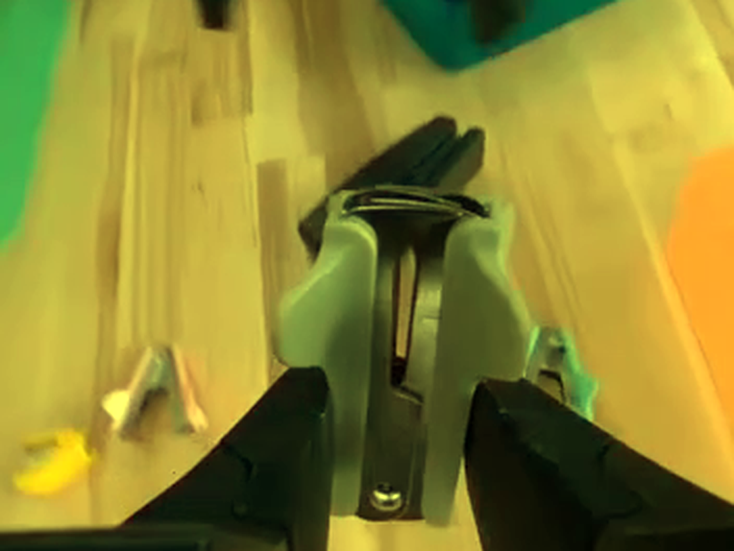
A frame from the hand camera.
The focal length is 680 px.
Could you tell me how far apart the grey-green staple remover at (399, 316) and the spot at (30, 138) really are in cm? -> Roughly 43.2 cm
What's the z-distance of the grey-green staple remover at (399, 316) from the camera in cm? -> Roughly 9.4 cm
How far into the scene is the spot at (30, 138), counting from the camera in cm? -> Roughly 44.5 cm
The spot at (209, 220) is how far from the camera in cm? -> Roughly 41.9 cm
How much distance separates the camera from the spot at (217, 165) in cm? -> Roughly 43.9 cm
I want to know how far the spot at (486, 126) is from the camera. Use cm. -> Roughly 43.8 cm
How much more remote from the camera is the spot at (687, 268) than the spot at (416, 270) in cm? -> Roughly 29.1 cm
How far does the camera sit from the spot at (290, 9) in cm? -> Roughly 50.0 cm
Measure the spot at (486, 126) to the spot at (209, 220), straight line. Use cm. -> Roughly 18.7 cm
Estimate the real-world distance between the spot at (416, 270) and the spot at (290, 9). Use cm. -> Roughly 45.7 cm
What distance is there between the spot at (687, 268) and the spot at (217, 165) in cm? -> Roughly 29.0 cm
